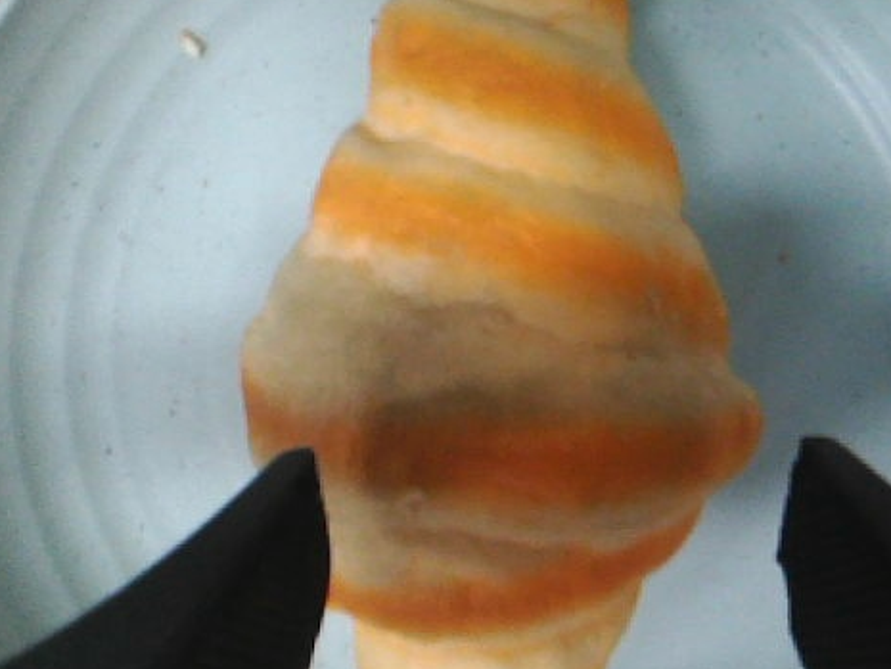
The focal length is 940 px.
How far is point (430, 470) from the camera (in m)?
0.132
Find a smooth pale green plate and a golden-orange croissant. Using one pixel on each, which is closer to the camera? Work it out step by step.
Smooth pale green plate: pixel (890, 211), depth ≈ 18.8 cm
Golden-orange croissant: pixel (489, 336), depth ≈ 13.3 cm
Comparison: 13.3 < 18.8
Answer: golden-orange croissant
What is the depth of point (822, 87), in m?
0.186
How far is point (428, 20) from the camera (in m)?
0.148
